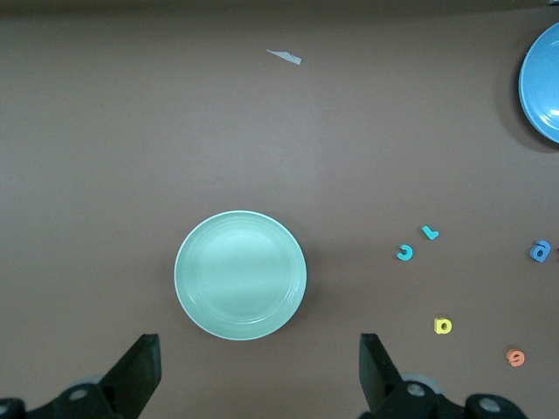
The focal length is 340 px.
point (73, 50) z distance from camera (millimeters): 509
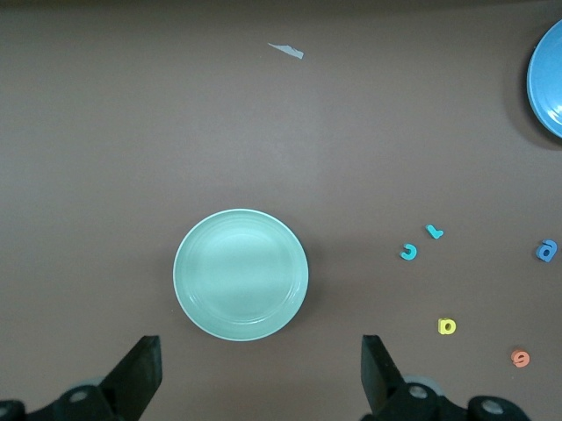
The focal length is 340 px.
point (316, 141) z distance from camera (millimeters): 517
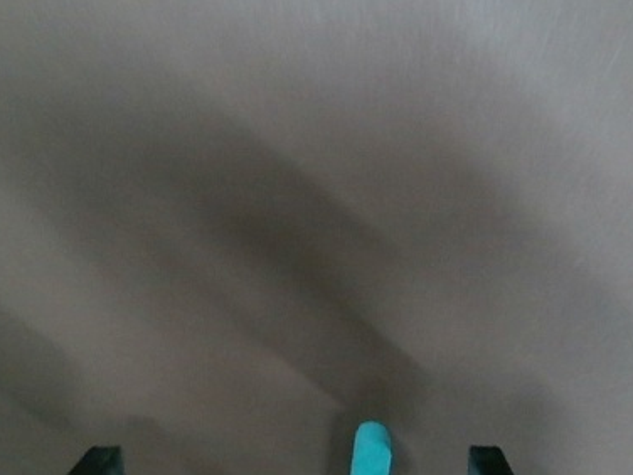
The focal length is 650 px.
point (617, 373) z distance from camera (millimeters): 163
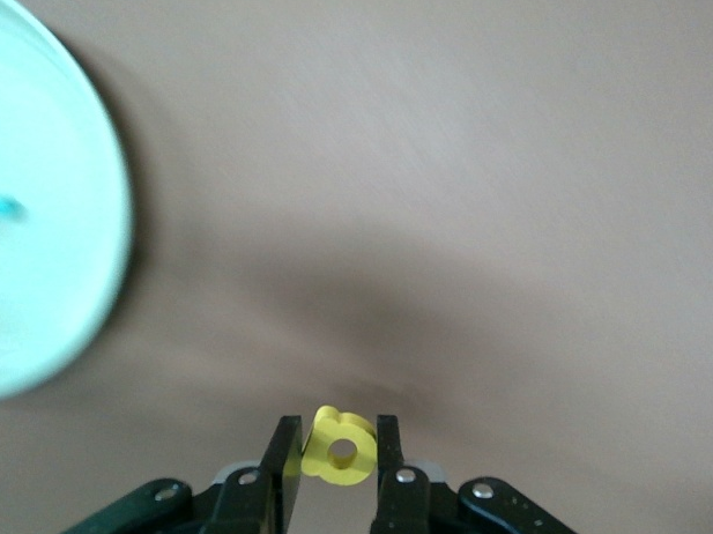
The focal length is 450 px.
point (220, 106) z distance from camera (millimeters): 217
